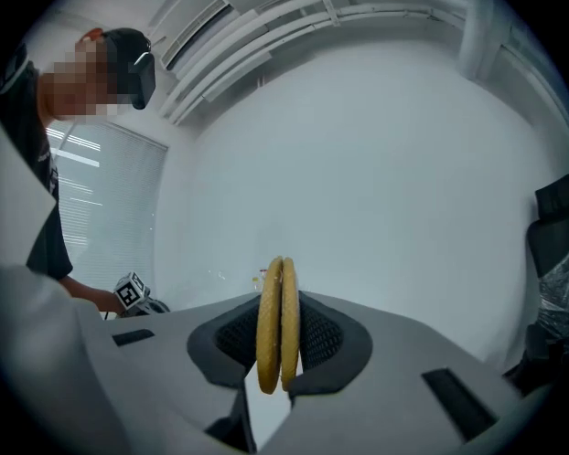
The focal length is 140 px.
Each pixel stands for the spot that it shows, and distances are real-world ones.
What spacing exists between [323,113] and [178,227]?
164.5cm

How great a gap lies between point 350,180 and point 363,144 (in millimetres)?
210

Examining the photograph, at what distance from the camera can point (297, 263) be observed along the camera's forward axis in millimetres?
650

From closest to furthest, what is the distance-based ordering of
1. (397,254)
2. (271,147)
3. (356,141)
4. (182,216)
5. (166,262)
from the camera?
(397,254), (356,141), (271,147), (166,262), (182,216)

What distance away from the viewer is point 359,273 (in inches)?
20.61

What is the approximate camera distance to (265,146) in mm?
839

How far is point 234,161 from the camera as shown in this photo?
3.181 ft

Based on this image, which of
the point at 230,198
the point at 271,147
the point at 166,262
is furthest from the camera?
the point at 166,262

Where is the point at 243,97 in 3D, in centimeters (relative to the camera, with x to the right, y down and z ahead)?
(-44.4, -142.4, 112.5)

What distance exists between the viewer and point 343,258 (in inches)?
22.10

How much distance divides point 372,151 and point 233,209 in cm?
87.4

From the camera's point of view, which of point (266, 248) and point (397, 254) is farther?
point (266, 248)

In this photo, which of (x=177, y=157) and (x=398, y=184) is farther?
(x=177, y=157)

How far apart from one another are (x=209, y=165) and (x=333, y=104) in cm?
113.5

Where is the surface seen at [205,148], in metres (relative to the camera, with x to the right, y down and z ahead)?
(-0.873, -0.870, 1.267)

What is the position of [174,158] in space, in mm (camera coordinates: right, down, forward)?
(-1348, -838, 1304)

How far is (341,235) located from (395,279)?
296mm

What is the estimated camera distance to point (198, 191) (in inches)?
45.69

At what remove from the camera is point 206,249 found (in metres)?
0.979

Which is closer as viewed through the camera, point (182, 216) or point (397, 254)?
point (397, 254)

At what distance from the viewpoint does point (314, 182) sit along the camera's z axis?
2.159ft

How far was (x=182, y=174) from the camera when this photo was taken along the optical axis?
4.521 feet

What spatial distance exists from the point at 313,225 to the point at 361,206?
0.232 meters
